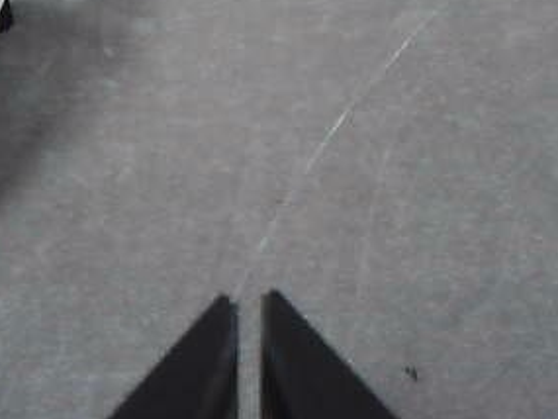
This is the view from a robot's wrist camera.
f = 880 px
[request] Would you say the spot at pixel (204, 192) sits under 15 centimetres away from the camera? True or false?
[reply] false
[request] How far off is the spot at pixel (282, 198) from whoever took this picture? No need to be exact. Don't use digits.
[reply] thirty-two centimetres
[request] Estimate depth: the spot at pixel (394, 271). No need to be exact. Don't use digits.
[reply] twenty-nine centimetres
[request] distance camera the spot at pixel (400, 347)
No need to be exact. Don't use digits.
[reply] twenty-seven centimetres
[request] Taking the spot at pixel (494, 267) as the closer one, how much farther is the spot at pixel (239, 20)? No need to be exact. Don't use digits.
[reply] thirteen centimetres
